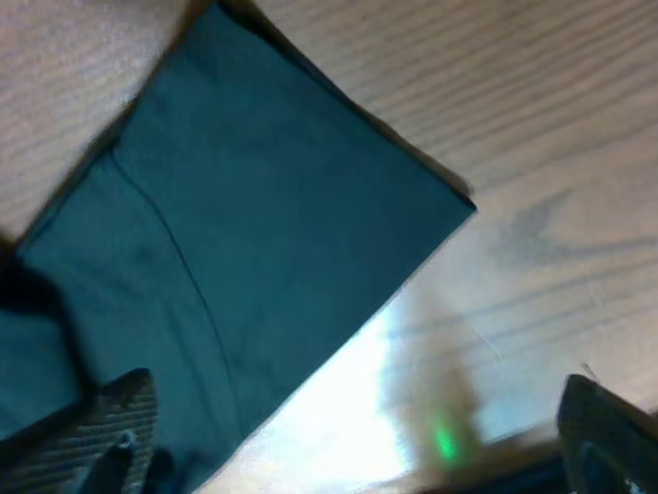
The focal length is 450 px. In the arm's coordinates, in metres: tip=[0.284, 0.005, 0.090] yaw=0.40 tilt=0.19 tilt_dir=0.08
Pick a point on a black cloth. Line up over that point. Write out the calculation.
Black cloth: pixel (247, 221)
Spot straight below the gripper: (314, 214)
Error right in the picture ≈ -0.027 m
Error up in the picture ≈ -0.002 m
Picture right, in the arm's axes = (cos(yaw), sin(yaw)) = (cos(0.40), sin(0.40)) = (0.921, 0.389)
Picture up, in the arm's axes = (-sin(yaw), cos(yaw)) = (-0.389, 0.921)
Move = error right * picture right + error up * picture up = -0.027 * (0.921, 0.389) + (-0.002) * (-0.389, 0.921) = (-0.024, -0.012) m
New position = tip + move = (0.284, 0.005) + (-0.024, -0.012) = (0.260, -0.007) m
Length of the move = sqrt((-0.024)^2 + (-0.012)^2) = 0.027 m
Lined up already (within 0.02 m)? 0.027 >= 0.02, so no
